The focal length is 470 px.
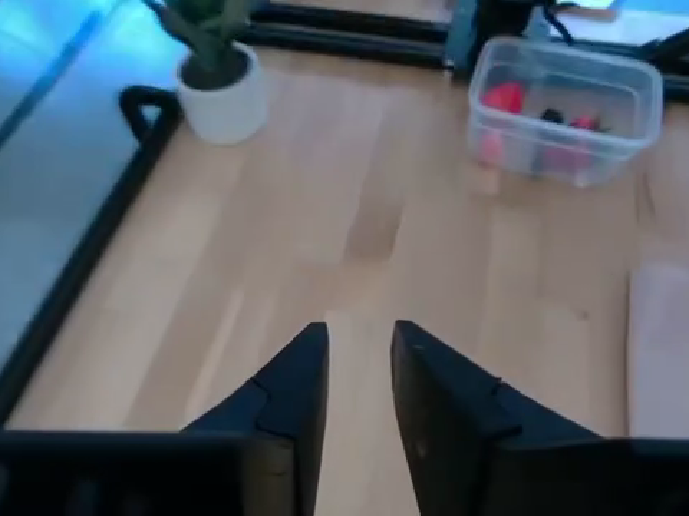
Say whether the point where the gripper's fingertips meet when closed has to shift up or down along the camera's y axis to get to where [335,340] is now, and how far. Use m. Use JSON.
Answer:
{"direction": "down", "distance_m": 0.055}

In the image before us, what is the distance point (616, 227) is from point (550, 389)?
196mm

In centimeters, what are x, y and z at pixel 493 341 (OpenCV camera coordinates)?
(13.3, 7.6, 42.4)

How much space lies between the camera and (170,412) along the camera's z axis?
0.387 m

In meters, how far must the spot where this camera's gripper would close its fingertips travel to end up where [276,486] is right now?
0.065

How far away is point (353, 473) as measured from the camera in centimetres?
36.5

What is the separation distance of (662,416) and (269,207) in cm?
40.2

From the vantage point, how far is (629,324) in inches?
16.90

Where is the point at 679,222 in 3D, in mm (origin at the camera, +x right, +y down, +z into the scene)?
(341, -36, 489)

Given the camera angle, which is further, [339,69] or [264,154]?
[339,69]

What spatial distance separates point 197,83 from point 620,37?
562 mm

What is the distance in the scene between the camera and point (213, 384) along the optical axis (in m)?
0.400

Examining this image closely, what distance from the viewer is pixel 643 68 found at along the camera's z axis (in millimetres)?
497

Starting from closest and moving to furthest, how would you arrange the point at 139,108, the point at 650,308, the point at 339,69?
1. the point at 650,308
2. the point at 139,108
3. the point at 339,69

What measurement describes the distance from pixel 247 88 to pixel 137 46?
11.41 inches

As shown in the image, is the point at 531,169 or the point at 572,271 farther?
the point at 531,169

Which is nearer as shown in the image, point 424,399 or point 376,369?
point 424,399

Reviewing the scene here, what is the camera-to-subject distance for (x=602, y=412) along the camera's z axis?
1.286 ft

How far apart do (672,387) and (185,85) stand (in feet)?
1.781

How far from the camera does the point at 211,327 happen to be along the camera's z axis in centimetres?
42.8

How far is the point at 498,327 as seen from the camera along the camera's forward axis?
0.430 metres

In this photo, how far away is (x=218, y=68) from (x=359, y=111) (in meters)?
0.177

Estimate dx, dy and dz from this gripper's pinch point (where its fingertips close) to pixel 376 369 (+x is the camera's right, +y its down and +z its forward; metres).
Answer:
(0.023, 0.078, 0.300)

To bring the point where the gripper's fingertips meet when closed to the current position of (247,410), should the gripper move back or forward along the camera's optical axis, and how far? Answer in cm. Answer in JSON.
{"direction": "back", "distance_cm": 4.7}

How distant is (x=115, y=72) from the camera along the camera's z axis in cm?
64.4

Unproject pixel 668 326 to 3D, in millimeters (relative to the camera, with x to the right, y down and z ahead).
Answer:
(287, 61, 424)

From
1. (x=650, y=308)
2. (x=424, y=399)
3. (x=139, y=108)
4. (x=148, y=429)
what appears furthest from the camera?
(x=139, y=108)
